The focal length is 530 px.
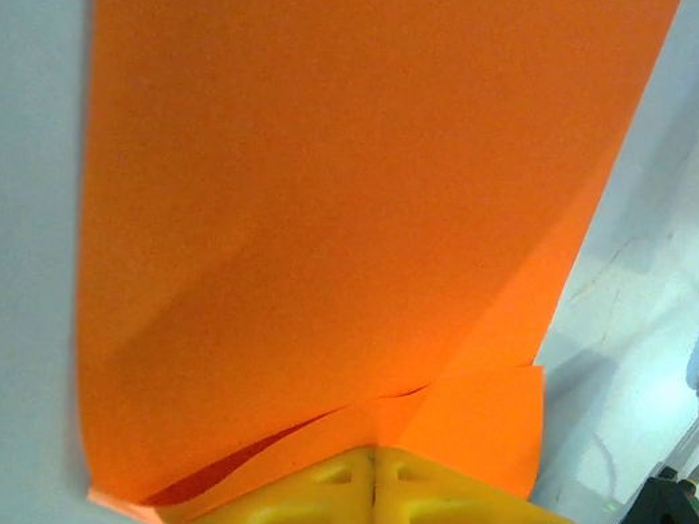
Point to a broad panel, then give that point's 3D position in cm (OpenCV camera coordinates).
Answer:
(338, 200), at (-0.1, -0.7, 6.4)

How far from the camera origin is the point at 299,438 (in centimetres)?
7.7

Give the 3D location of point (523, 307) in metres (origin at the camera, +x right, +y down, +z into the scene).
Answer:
(0.037, 0.010, 0.110)

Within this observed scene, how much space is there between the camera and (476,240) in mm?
89

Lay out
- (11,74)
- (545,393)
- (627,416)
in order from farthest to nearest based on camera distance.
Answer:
(627,416)
(545,393)
(11,74)

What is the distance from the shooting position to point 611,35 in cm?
9.3

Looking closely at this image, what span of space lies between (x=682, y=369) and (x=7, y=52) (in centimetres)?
36.3

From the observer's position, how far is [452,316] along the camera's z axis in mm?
93

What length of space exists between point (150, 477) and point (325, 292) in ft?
0.10

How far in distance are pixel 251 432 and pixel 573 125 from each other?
7.6 cm

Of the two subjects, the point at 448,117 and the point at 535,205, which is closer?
the point at 448,117

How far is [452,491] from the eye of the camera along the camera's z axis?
0.07m

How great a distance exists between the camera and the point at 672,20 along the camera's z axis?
4.56 inches

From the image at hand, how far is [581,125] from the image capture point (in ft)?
0.32

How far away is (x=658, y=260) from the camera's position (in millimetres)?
179

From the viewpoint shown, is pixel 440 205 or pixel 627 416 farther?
pixel 627 416

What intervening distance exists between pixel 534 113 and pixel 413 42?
3.2 cm

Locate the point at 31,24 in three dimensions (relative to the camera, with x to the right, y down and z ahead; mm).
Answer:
(-23, -17, 39)
